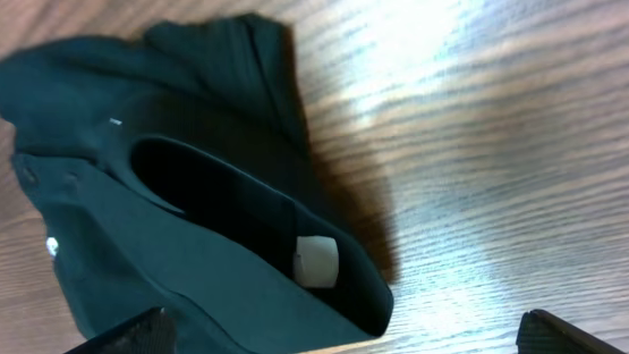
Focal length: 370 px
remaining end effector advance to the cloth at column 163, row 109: 112 mm.
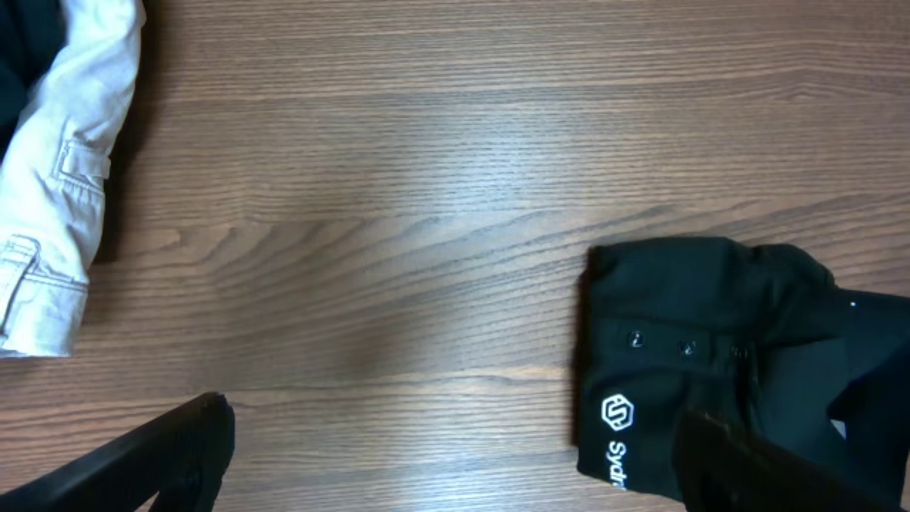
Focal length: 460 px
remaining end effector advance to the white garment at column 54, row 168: 156 mm.
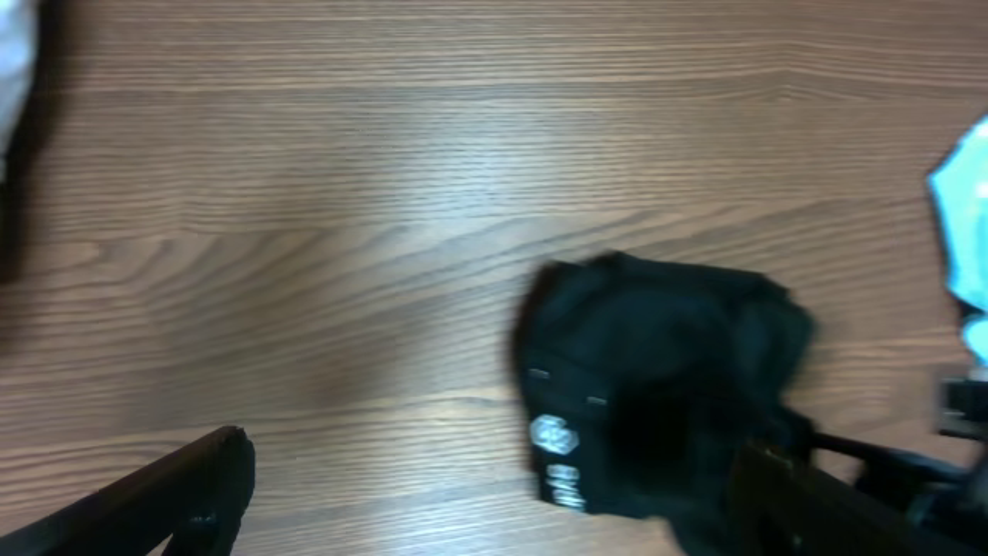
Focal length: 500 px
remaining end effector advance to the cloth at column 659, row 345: 241 mm.
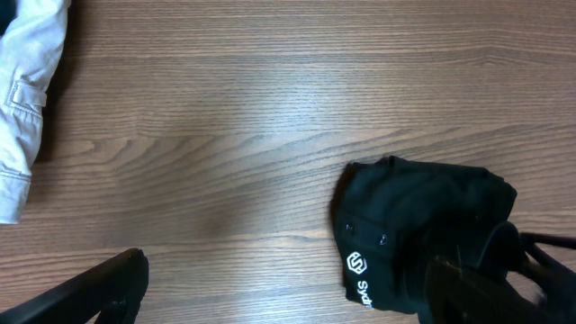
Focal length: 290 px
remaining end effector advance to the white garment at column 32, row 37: 176 mm.
